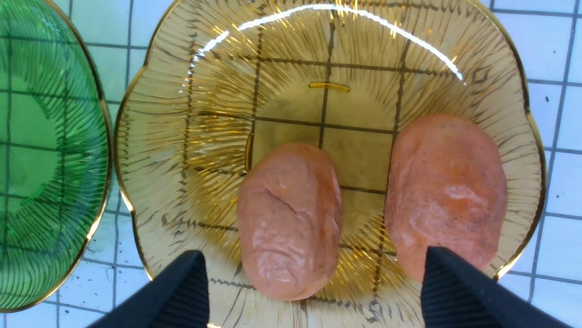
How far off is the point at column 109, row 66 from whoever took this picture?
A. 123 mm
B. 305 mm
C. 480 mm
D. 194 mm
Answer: B
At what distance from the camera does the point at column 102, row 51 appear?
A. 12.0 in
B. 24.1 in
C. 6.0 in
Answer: A
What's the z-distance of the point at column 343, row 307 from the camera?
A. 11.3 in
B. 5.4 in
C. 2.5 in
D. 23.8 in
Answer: A
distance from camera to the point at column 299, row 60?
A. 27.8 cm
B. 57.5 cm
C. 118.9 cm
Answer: A
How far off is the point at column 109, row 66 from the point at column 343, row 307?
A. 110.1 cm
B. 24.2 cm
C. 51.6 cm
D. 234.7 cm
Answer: B
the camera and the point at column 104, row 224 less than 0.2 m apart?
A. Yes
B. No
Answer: B
